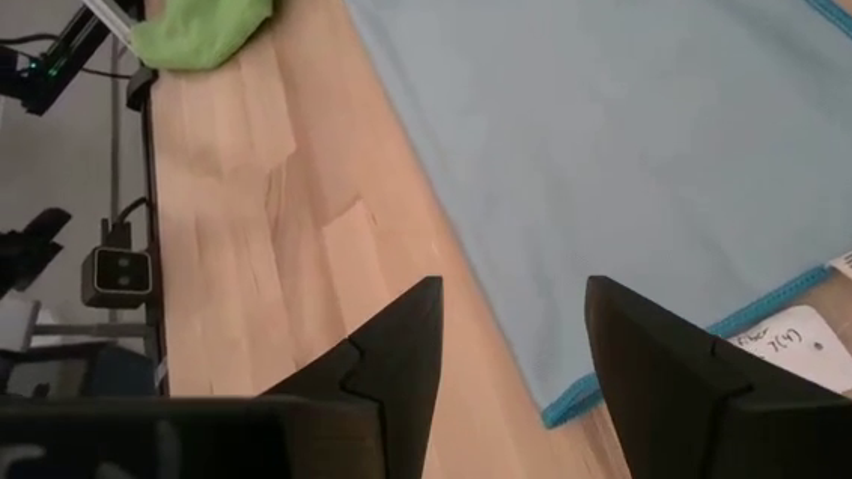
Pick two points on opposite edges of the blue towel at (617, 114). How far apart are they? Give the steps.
True span: about 21.6 cm
Edges: (440, 199), (838, 9)
Span in pixels = sqrt((838 - 440)^2 + (199 - 9)^2) = 441 px
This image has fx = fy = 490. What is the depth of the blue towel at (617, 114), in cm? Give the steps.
Distance = focal length * true span / span in pixels = 490 * 21.6 / 441 = 24.0 cm
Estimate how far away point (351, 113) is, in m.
0.363
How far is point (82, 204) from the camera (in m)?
2.580
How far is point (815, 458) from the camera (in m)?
0.046
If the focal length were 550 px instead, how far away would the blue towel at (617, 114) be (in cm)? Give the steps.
Distance = focal length * true span / span in pixels = 550 * 21.6 / 441 = 26.9 cm
